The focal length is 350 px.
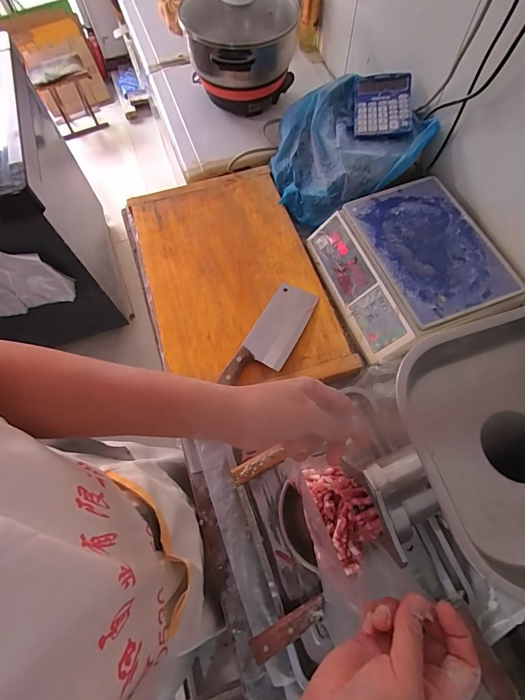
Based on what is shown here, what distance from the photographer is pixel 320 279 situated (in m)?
0.784

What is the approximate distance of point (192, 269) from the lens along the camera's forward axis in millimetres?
760

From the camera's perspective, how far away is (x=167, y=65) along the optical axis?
107.0 centimetres

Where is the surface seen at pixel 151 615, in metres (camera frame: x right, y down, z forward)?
(-0.102, 0.243, 0.318)

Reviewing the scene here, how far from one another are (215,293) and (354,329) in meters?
0.301

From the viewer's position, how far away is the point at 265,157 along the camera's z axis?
2.985 ft

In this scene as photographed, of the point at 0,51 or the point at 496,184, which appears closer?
the point at 496,184

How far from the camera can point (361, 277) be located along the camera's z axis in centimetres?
71.5

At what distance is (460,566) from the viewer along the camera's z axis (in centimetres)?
55.4

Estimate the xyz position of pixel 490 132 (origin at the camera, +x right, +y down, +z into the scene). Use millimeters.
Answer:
(420, -401, 640)

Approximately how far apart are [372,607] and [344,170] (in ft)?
2.498

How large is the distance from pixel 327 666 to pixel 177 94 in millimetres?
1338

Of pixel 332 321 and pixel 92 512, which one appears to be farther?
pixel 332 321

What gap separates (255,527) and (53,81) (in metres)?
2.533

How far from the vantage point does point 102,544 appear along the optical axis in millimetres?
290

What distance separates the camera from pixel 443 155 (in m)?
0.785

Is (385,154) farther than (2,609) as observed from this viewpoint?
Yes

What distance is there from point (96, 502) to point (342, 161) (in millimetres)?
763

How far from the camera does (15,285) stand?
1120mm

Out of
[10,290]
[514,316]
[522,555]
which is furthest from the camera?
[10,290]

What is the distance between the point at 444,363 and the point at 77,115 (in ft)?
9.176

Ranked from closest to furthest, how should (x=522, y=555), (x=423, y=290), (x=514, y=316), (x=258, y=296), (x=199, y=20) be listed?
1. (x=522, y=555)
2. (x=514, y=316)
3. (x=423, y=290)
4. (x=258, y=296)
5. (x=199, y=20)

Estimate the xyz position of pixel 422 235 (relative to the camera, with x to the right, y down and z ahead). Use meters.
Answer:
(0.327, -0.233, 0.707)
